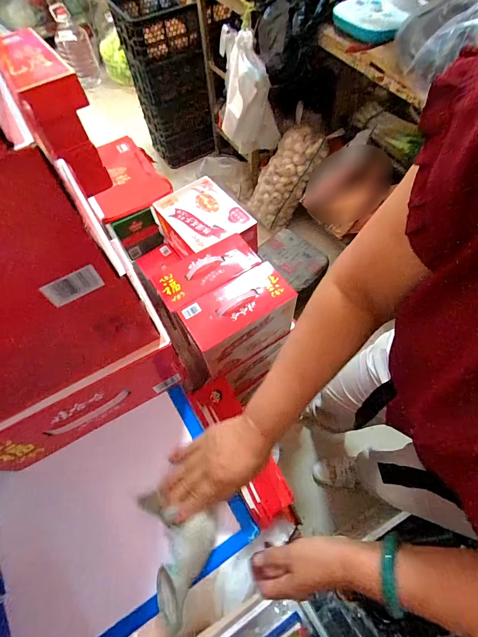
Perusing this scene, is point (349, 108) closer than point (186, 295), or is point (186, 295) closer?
point (186, 295)

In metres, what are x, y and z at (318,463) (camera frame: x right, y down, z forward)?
(0.281, 0.516, 1.142)

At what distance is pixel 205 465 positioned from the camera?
0.404 m

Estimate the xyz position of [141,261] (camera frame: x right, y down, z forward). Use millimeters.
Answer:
(-345, -204, 1143)

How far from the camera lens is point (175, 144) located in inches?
79.27

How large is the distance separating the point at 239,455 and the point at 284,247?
1069 millimetres

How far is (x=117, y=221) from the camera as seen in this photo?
1.053 meters

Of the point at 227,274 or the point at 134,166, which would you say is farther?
the point at 134,166

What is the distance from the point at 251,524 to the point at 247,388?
68.3 centimetres

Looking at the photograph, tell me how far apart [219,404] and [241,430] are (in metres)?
0.497

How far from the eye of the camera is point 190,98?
1811mm

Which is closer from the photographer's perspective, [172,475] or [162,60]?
[172,475]

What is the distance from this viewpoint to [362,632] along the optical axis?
2.194ft

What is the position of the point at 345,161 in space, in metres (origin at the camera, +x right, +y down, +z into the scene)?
(0.497, -0.735, 1.504)

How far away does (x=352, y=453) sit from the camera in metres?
1.132

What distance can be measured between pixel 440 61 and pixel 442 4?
13.9cm

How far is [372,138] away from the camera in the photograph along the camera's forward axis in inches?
58.17

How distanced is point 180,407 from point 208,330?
0.285 meters

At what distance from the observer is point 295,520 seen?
2.621 feet

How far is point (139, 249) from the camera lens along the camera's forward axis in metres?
1.162

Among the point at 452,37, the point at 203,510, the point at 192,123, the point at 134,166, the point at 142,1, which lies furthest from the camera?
the point at 192,123

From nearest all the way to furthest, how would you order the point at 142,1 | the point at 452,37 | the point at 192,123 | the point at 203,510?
the point at 203,510
the point at 452,37
the point at 142,1
the point at 192,123

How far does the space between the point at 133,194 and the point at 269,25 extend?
2.444 feet
